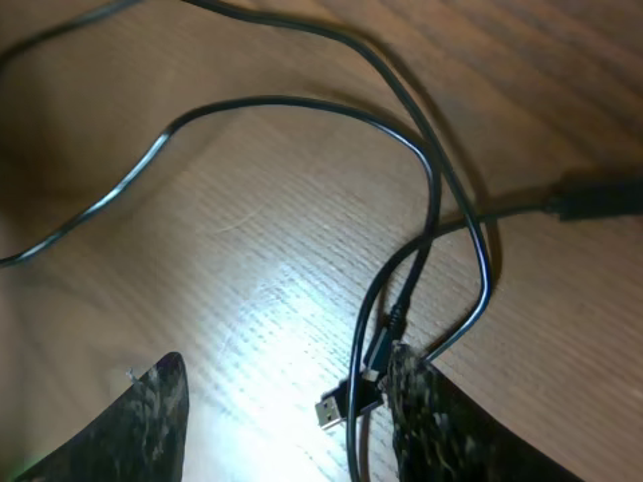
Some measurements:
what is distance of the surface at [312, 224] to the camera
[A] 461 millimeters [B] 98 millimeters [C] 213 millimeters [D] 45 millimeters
[C] 213 millimeters
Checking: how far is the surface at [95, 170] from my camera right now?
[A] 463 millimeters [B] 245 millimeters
[B] 245 millimeters
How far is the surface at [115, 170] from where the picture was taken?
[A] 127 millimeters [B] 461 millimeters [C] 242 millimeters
[C] 242 millimeters
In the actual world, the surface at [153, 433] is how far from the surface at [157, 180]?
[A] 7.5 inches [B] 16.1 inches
[A] 7.5 inches
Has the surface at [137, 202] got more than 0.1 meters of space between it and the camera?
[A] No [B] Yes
[B] Yes
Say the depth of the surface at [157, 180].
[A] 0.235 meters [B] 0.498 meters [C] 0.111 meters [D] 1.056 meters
[A] 0.235 meters
